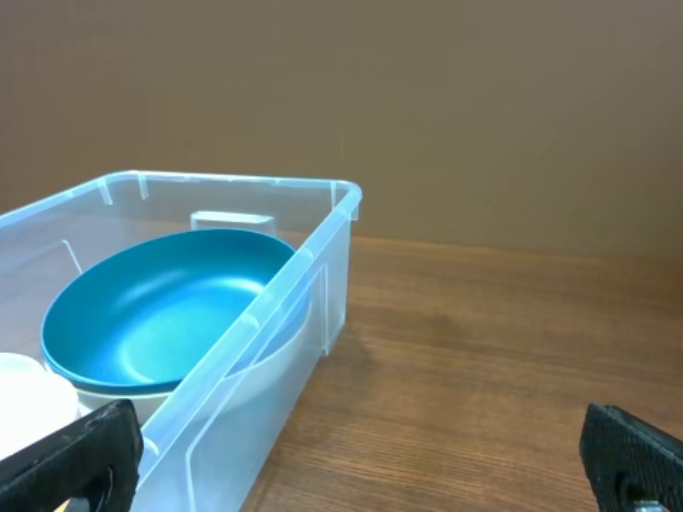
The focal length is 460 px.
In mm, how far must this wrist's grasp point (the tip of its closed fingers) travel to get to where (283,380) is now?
243

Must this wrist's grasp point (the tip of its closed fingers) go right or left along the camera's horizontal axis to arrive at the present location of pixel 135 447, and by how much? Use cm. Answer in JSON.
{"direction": "left", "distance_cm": 4.8}

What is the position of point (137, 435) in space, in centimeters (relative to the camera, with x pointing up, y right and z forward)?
(-3.7, -4.1, 9.7)

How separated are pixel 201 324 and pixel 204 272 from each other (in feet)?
0.20

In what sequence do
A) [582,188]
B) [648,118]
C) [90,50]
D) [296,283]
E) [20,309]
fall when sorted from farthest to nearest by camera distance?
[90,50] → [582,188] → [648,118] → [20,309] → [296,283]

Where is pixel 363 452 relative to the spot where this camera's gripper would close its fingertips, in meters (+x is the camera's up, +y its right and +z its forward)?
(-0.102, 0.009, 0.223)

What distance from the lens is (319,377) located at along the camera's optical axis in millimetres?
392

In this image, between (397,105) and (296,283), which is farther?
(397,105)

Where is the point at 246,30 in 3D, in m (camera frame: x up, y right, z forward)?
(0.279, -0.116, 0.576)

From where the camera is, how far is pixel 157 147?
69.4 centimetres

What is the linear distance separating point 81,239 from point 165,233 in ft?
0.25

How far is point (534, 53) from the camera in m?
0.49

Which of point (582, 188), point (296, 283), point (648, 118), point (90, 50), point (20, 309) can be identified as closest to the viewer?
point (296, 283)

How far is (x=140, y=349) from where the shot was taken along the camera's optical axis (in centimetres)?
39.6

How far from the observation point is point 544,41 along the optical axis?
1.581 ft

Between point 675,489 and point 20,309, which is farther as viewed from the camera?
point 20,309

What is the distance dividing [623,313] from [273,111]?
0.48 m

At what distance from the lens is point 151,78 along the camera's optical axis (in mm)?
645

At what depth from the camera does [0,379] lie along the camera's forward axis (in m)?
0.31

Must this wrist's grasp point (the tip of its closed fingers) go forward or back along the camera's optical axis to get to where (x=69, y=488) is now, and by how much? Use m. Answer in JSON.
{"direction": "back", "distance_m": 0.019}

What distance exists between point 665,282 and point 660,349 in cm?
14.2

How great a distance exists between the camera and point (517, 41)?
0.49 metres

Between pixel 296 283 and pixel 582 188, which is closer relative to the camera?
pixel 296 283

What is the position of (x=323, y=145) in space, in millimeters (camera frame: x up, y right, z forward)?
(146, -22, 615)

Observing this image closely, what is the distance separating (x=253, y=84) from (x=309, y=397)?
41.8 cm

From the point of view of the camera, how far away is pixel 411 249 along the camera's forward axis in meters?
0.61

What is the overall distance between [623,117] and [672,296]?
0.20m
